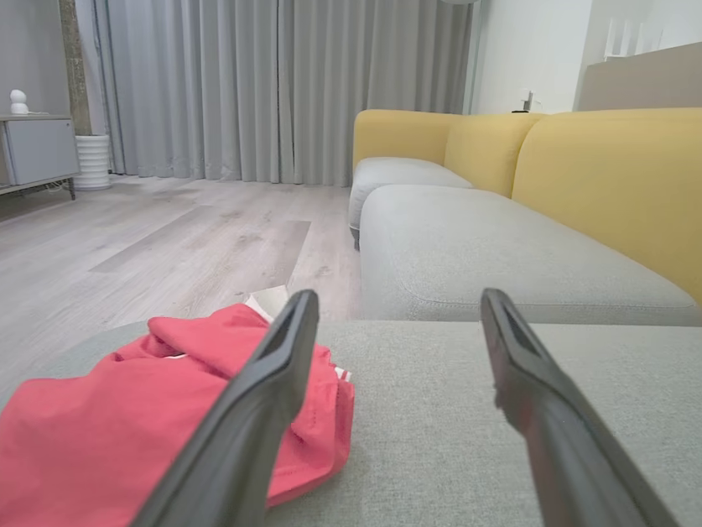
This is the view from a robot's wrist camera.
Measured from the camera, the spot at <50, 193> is 2.87 m away.
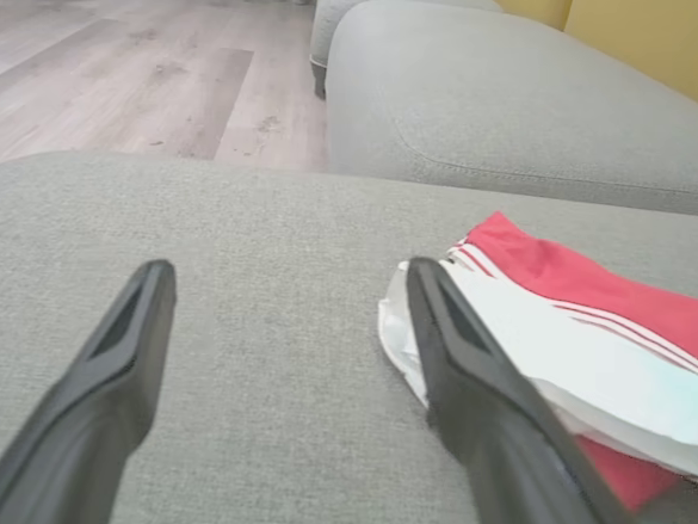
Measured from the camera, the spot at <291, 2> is 3.43 m away.
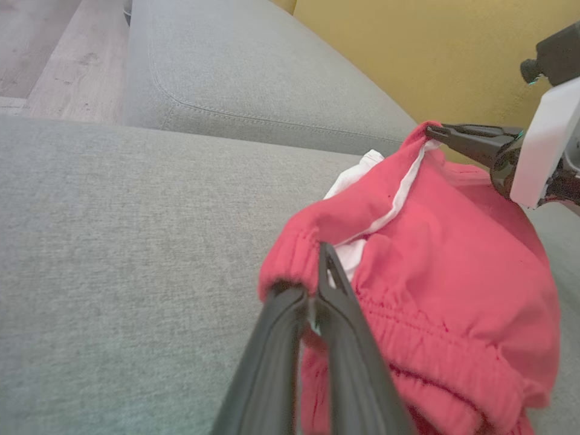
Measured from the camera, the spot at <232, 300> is 0.15 m away.
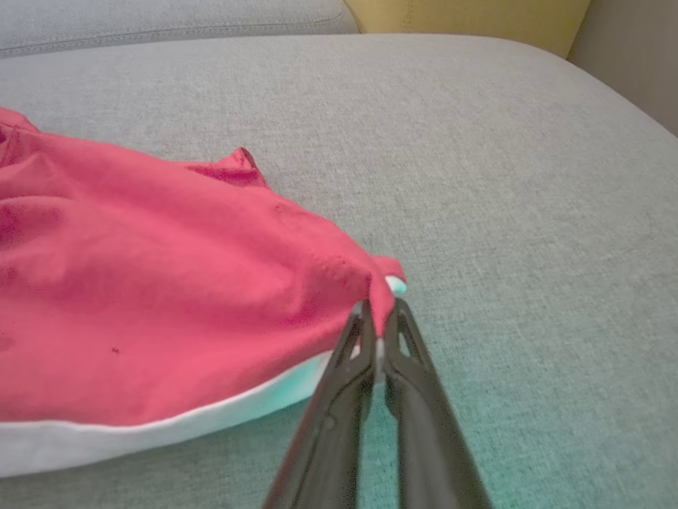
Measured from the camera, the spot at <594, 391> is 0.13 m away.
